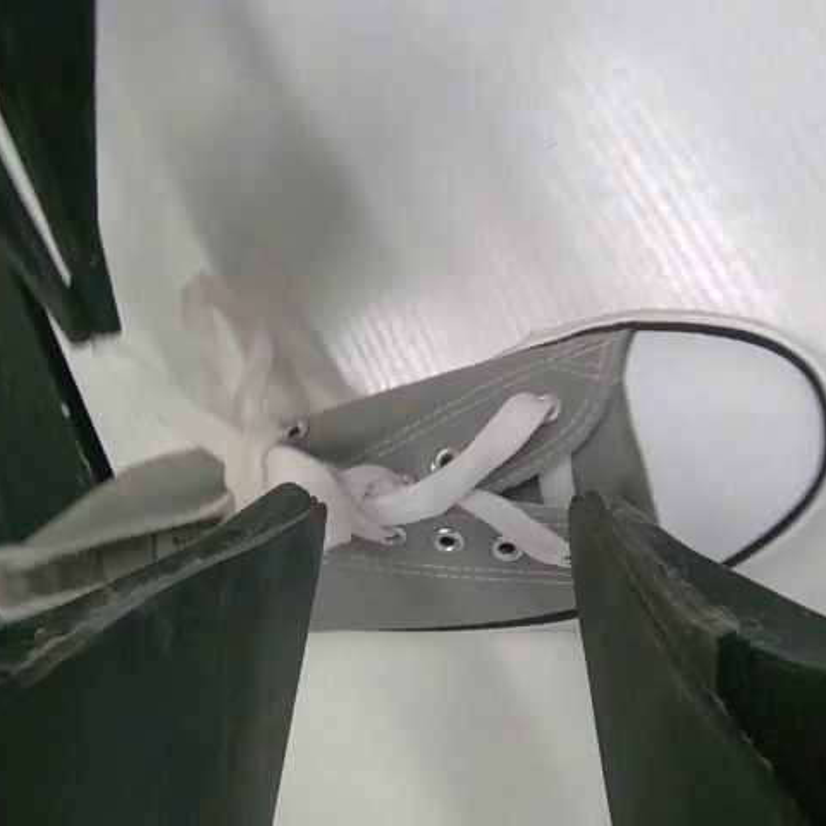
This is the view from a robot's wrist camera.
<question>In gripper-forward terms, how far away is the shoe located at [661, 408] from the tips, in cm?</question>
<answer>4.5 cm more.</answer>
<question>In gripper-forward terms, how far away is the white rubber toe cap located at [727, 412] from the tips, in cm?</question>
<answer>4.2 cm more.</answer>
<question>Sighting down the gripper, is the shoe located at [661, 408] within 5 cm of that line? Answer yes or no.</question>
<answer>no</answer>
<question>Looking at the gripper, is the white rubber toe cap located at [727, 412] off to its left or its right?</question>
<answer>I'm going with right.</answer>
